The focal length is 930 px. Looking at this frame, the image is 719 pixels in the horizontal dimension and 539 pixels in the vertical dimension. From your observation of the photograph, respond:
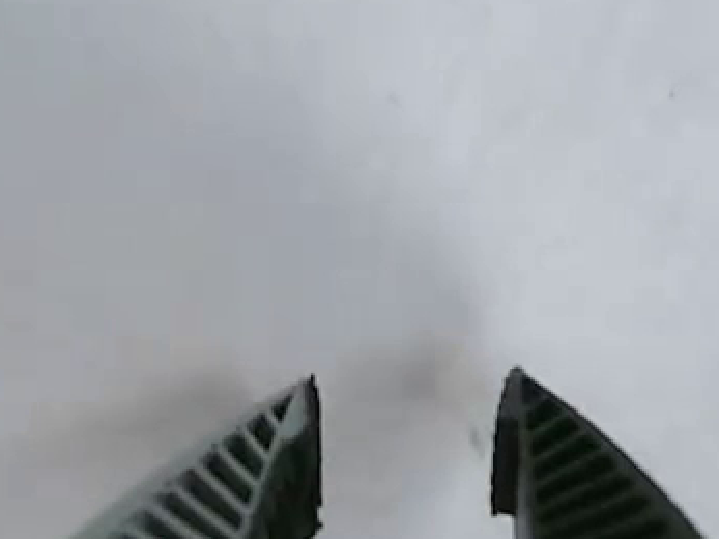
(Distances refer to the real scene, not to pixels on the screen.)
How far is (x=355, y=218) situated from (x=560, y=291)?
0.103 feet

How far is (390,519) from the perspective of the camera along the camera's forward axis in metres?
0.14

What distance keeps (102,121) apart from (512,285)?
63 millimetres

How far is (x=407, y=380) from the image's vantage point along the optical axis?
13.6cm

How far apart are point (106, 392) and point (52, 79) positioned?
0.149 ft

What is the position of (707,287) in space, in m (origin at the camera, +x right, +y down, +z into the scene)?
(0.050, 0.003, 0.136)

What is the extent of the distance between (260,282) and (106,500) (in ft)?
0.12

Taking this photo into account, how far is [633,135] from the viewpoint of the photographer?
13.5cm

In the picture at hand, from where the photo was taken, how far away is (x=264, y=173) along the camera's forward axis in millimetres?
134

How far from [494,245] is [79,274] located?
2.35 inches

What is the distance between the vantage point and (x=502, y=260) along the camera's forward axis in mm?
135

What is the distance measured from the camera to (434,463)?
136 mm

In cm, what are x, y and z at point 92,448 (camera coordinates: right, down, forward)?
(-3.8, 2.6, 13.5)

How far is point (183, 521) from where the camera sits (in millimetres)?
99

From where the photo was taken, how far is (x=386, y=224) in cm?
13.5

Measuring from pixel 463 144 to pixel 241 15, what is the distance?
0.04 metres

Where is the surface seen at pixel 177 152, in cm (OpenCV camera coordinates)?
(-2.6, -1.7, 13.4)

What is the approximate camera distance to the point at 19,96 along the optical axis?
0.438 ft
